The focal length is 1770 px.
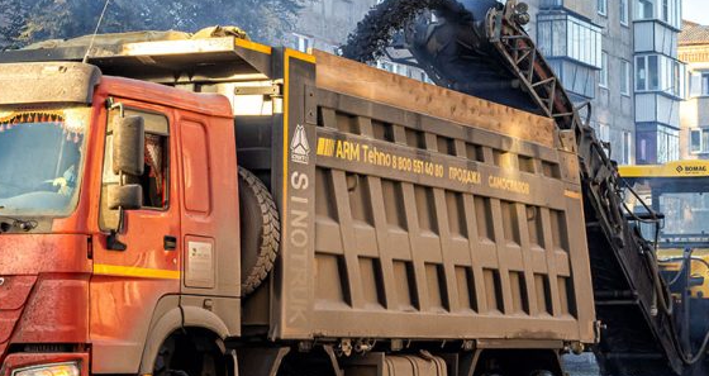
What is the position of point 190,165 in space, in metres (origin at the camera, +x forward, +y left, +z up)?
(11.28, 1.04, 0.14)

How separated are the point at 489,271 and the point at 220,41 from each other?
13.2 feet

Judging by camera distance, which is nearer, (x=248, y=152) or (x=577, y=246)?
(x=248, y=152)

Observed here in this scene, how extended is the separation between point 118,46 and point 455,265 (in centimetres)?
361

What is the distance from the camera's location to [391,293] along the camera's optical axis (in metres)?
13.4

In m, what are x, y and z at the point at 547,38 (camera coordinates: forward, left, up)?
(58.31, -6.37, 4.93)

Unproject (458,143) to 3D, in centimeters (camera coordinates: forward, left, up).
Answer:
(1469, -87, 37)

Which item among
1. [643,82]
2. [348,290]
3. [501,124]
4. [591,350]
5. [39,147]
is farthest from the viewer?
[643,82]

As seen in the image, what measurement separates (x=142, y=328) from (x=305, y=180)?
6.96 ft

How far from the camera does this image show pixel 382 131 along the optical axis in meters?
13.6

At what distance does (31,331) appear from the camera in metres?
10.2

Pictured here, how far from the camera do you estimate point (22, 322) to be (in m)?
10.2

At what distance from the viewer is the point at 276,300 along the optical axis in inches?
470

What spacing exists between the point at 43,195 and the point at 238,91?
88.8 inches

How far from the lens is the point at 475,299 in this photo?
14.7 meters

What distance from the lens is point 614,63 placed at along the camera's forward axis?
2690 inches

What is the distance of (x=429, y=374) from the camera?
1405cm

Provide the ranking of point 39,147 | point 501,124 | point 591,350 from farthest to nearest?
point 591,350 > point 501,124 > point 39,147

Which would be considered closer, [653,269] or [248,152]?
[248,152]

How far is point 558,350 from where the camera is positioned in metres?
16.3

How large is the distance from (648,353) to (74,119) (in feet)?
36.9

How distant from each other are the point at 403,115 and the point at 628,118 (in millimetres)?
56147
